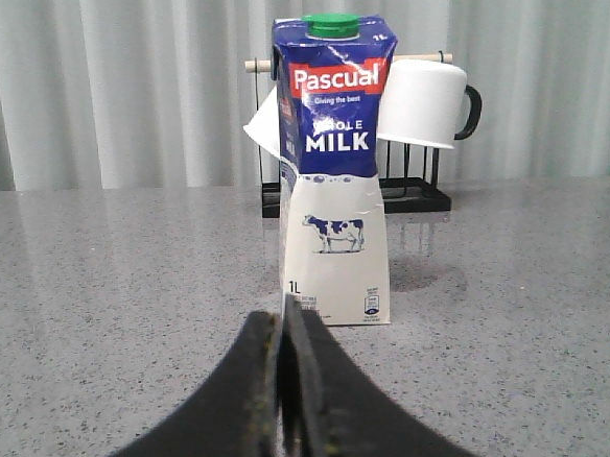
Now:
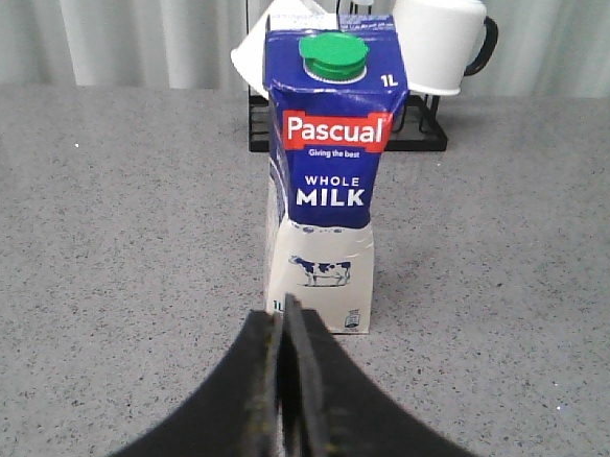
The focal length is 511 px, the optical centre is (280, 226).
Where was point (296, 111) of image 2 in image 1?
[300, 64]
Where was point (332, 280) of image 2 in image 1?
[346, 243]
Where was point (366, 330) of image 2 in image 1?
[387, 319]
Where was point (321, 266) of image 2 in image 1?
[334, 225]
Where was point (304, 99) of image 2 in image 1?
[307, 54]
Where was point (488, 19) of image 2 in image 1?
[470, 87]
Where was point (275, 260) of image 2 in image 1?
[288, 235]
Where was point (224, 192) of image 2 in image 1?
[238, 242]
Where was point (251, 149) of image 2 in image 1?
[263, 216]
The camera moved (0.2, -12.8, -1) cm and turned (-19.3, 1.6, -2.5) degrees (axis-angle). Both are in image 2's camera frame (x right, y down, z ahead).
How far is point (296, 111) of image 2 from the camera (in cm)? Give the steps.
In image 1: (300, 64)
Lens distortion: small
With the camera's turn undone = (300, 64) rotated by (19.3, -1.6, 2.5) degrees = (301, -156)
Parallax in y = -156 − 111 = -267 px
Pixels from centre = -156 − 226 = -382 px
Depth = (focal length × move down − pixels from centre × move ahead) / parallax = (511 × (-12.8) − (-382) × (-1)) / (-267) = (-6540.8 − 382) / (-267) = -6922.8 / (-267) = 25.9 cm
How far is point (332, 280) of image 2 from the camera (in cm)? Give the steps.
In image 1: (346, 243)
Lens distortion: small
With the camera's turn undone = (346, 243) rotated by (19.3, -1.6, 2.5) degrees = (337, 69)
Parallax in y = 69 − 280 = -211 px
Pixels from centre = 69 − 226 = -157 px
Depth = (focal length × move down − pixels from centre × move ahead) / parallax = (511 × (-12.8) − (-157) × (-1)) / (-211) = (-6540.8 − 157) / (-211) = -6697.8 / (-211) = 31.7 cm
